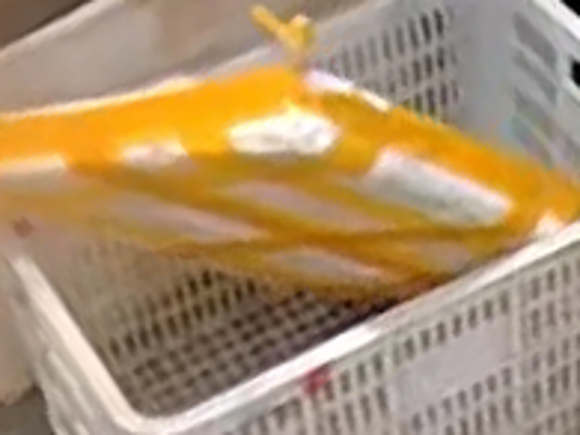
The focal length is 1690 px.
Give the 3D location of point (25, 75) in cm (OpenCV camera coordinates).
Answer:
(-24.4, -13.1, 161.2)

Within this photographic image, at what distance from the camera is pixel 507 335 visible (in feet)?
5.017

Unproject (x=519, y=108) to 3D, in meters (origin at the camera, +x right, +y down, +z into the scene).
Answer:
(0.255, -0.121, 1.872)

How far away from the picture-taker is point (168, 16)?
1600mm

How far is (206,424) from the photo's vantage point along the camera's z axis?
1.404 metres

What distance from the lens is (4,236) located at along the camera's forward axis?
5.490ft

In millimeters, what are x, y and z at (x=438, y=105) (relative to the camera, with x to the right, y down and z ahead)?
(162, -121, 1833)

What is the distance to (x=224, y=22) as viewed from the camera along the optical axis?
171.2 cm

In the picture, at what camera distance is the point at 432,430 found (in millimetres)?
1557

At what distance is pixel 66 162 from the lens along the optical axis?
4.429ft

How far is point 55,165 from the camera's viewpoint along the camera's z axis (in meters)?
1.369

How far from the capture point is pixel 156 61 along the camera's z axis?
68.18 inches
